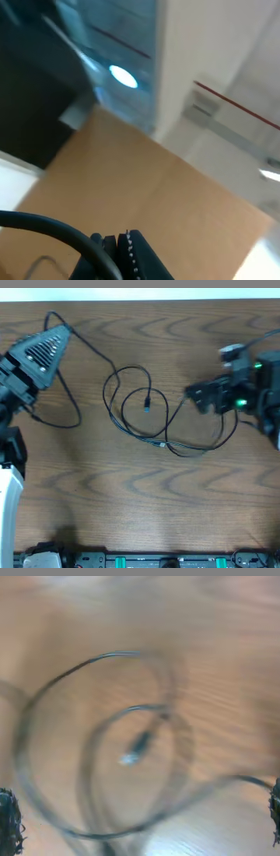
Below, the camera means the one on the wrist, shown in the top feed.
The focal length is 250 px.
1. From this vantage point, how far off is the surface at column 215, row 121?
Approximately 10.2 feet.
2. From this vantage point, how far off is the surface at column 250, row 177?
Approximately 10.2 feet.
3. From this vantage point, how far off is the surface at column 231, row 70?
Approximately 8.3 feet.
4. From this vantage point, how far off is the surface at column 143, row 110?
Approximately 7.1 feet.
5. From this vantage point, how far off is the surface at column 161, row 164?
Approximately 3.1 feet.
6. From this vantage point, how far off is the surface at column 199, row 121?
Approximately 10.4 feet.
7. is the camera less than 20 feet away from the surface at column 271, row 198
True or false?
True.
